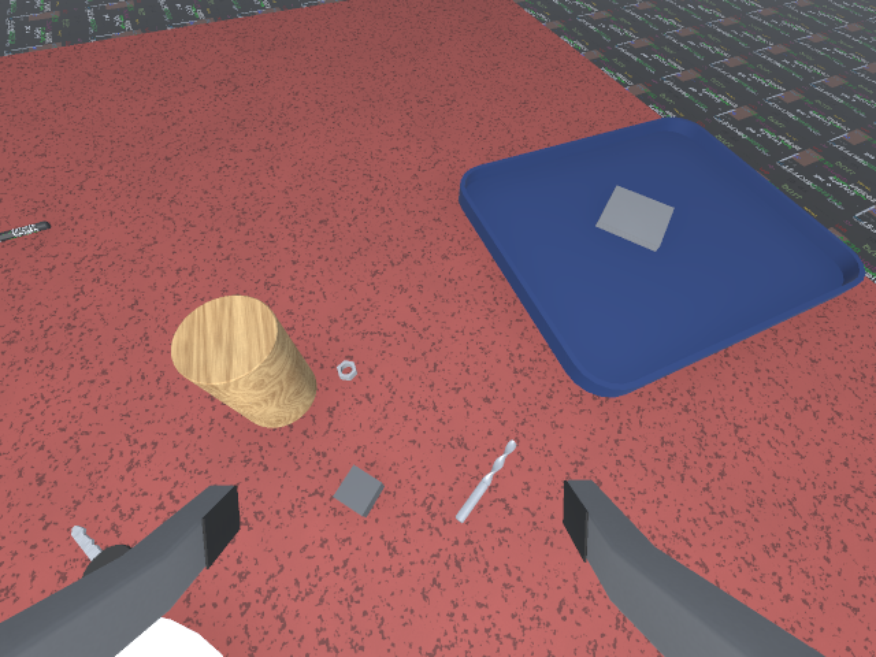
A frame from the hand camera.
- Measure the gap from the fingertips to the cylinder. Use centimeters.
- about 12.3 centimetres
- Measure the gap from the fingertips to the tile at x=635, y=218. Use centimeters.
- about 35.9 centimetres
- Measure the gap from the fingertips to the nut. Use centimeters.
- about 18.1 centimetres
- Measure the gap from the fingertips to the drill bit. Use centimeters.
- about 14.6 centimetres
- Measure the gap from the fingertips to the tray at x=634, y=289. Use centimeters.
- about 29.7 centimetres
